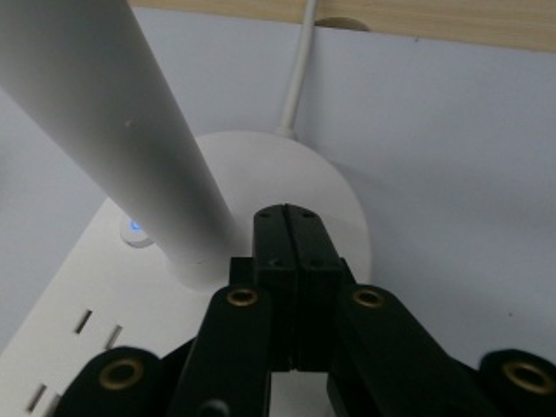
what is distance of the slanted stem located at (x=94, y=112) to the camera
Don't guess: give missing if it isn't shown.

5.5 cm.

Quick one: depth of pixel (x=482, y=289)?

13.4 cm.

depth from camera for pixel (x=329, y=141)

17.3 cm.

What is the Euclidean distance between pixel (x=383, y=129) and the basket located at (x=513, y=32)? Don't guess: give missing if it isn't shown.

missing

